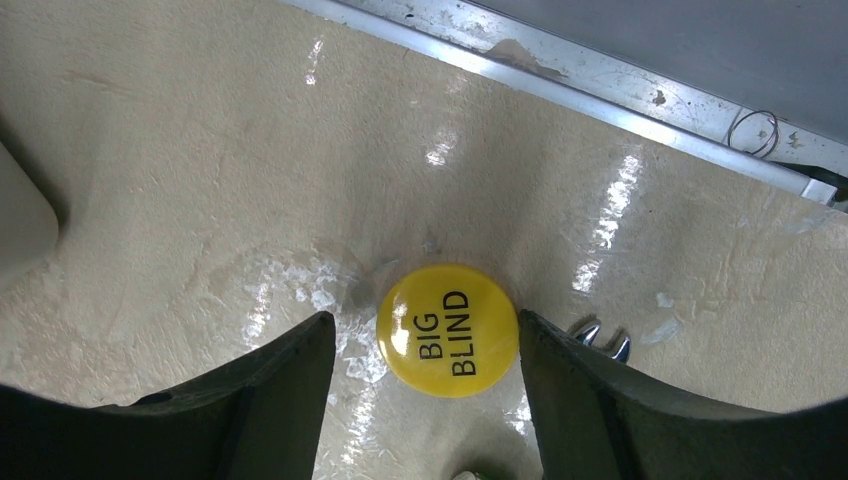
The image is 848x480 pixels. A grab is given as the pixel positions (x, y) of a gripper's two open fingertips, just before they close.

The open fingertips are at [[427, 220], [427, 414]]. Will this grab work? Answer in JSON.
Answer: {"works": true}

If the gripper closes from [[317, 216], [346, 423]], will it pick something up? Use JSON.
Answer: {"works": false, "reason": "misses"}

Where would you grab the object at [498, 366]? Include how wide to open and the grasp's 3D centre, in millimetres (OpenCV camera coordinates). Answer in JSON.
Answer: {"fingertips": [[350, 309], [545, 342]], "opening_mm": 70, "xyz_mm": [5, 28, 153]}

